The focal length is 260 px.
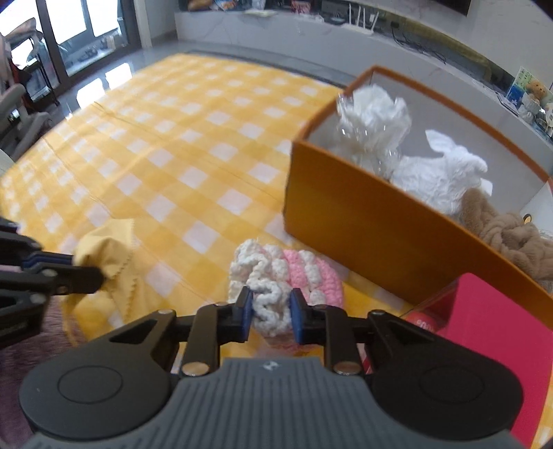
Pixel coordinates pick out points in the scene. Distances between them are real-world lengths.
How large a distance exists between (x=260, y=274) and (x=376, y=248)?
101 mm

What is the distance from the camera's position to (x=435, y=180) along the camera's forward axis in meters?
0.192

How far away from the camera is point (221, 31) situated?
1514mm

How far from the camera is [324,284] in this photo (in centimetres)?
16.4

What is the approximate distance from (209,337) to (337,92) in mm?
491

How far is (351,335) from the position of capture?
0.242ft

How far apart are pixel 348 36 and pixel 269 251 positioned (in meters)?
1.578

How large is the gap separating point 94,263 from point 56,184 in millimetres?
307

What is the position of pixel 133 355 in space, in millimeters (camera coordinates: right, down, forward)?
(-38, 33, 58)

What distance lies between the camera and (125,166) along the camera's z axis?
0.319 meters

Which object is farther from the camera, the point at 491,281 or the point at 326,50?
the point at 326,50

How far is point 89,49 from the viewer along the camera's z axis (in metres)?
1.792

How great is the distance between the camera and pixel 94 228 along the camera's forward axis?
0.265m

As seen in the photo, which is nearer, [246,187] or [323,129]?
[323,129]

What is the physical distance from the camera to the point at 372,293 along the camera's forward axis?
9.24 inches

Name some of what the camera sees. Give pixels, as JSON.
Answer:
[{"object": "red box", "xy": [490, 327]}]

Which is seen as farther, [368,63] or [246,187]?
[368,63]

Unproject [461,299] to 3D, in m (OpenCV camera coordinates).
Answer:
(0.108, 0.038, 0.117)
